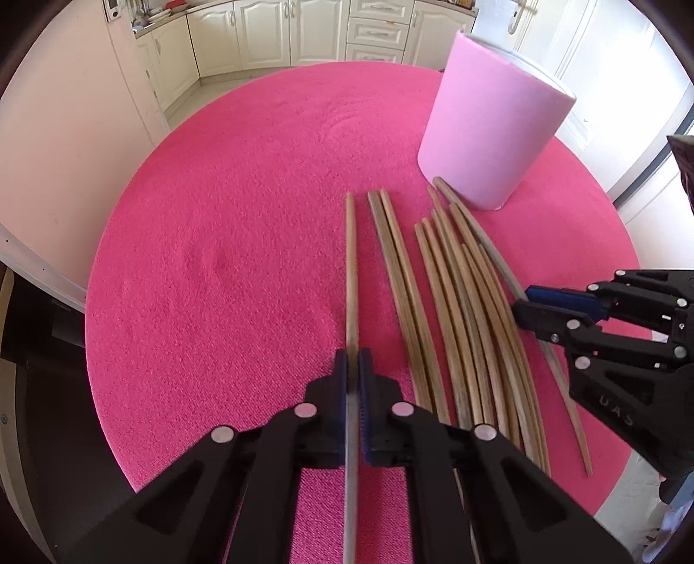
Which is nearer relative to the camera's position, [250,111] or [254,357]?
[254,357]

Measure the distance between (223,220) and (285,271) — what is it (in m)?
0.05

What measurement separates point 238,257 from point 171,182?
0.260 feet

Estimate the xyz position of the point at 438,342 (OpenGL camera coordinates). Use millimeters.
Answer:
(42, -24, -119)

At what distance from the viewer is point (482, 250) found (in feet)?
0.44

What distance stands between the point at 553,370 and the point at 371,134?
0.19 meters

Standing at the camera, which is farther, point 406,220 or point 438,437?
point 406,220

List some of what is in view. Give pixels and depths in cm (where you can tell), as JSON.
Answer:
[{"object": "pink cup", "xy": [490, 130]}, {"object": "chopsticks", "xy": [460, 313], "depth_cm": 12.1}]

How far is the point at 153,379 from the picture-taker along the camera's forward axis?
9.1 centimetres

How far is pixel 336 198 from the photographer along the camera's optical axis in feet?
0.44

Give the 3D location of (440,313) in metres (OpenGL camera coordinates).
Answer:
(0.044, -0.011, -0.121)

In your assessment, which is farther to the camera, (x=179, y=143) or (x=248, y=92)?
(x=248, y=92)

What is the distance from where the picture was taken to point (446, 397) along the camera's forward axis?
110 millimetres

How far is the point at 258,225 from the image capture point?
0.12 metres

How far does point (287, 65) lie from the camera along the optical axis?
1.34 meters

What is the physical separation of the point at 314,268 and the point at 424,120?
0.523 feet

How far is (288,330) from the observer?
0.349 feet

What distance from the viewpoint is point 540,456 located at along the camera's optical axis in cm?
9.1
